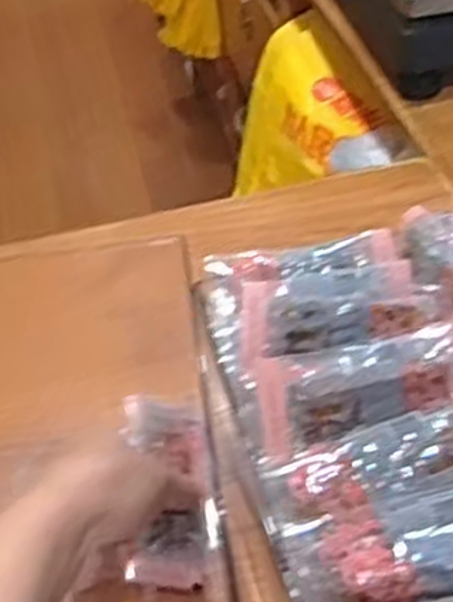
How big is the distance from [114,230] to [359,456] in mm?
410

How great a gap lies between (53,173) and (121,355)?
1.423 m

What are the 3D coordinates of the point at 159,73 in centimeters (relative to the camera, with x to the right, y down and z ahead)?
(-15.7, -53.8, 221.6)

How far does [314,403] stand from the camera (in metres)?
0.371

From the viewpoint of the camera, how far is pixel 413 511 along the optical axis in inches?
14.26

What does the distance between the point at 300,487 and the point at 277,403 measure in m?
0.031

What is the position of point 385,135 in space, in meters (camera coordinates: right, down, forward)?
(0.154, -0.161, 0.929)

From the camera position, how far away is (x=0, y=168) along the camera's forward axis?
207.2 centimetres

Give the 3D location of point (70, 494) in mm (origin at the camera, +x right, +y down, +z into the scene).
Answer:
(-64, 78, 400)

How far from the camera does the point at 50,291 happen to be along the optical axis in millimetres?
699

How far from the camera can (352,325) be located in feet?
1.357

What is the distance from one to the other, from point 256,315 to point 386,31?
49.5 centimetres

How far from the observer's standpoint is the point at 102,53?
7.800 ft

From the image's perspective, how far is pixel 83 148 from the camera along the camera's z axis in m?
2.091

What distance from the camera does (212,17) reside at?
1.644 metres

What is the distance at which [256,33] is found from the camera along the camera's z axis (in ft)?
4.665

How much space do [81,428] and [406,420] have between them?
337 mm
